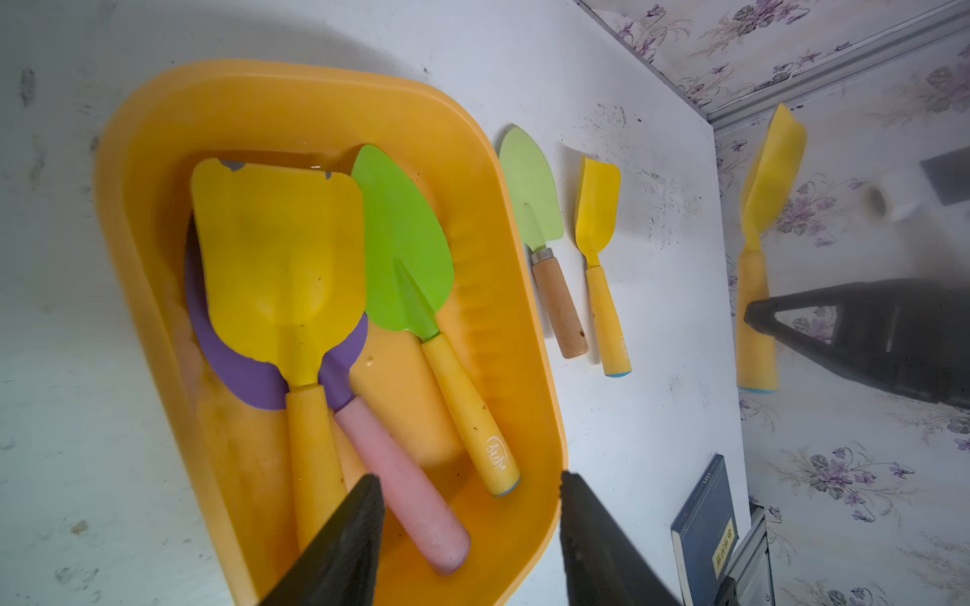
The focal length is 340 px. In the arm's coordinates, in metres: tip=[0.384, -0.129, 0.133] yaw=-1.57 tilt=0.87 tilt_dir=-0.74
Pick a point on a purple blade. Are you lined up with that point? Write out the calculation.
Purple blade: pixel (254, 382)
Spot straight below the gripper: (351, 424)
Gap right in the image ≈ -0.044 m
Gap up in the image ≈ 0.023 m
Image right, in the arm's axes = (cos(yaw), sin(yaw)) = (cos(-1.57), sin(-1.57)) = (0.001, -1.000)
Image up, in the arm's axes = (-sin(yaw), cos(yaw)) = (1.000, 0.001)
Move = gap right × image right + gap up × image up = -0.044 × (0.001, -1.000) + 0.023 × (1.000, 0.001) = (0.023, 0.044) m
Goal = tip + move = (0.384, -0.129) + (0.023, 0.044) = (0.407, -0.085) m
Distance to move = √(0.023² + 0.044²) = 0.050 m
Lined up (within 0.02 m)? 0.050 ≥ 0.02, so no
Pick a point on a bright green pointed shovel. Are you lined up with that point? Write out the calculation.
Bright green pointed shovel: pixel (405, 245)
Spot straight below the gripper: (351, 424)
Gap right in the image ≈ 0.031 m
Gap up in the image ≈ 0.098 m
Image right, in the arm's axes = (cos(yaw), sin(yaw)) = (cos(-1.57), sin(-1.57)) = (0.001, -1.000)
Image up, in the arm's axes = (-sin(yaw), cos(yaw)) = (1.000, 0.001)
Move = gap right × image right + gap up × image up = 0.031 × (0.001, -1.000) + 0.098 × (1.000, 0.001) = (0.098, -0.031) m
Goal = tip + move = (0.384, -0.129) + (0.098, -0.031) = (0.482, -0.160) m
Distance to move = √(0.098² + (-0.031)²) = 0.103 m
Lined up (within 0.02 m)? 0.103 ≥ 0.02, so no
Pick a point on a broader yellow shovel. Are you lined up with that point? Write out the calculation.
Broader yellow shovel: pixel (278, 219)
Spot straight below the gripper: (351, 424)
Gap right in the image ≈ -0.041 m
Gap up in the image ≈ 0.095 m
Image right, in the arm's axes = (cos(yaw), sin(yaw)) = (cos(-1.57), sin(-1.57)) = (0.001, -1.000)
Image up, in the arm's axes = (-sin(yaw), cos(yaw)) = (1.000, 0.001)
Move = gap right × image right + gap up × image up = -0.041 × (0.001, -1.000) + 0.095 × (1.000, 0.001) = (0.095, 0.041) m
Goal = tip + move = (0.384, -0.129) + (0.095, 0.041) = (0.479, -0.088) m
Distance to move = √(0.095² + 0.041²) = 0.103 m
Lined up (within 0.02 m)? 0.103 ≥ 0.02, so no
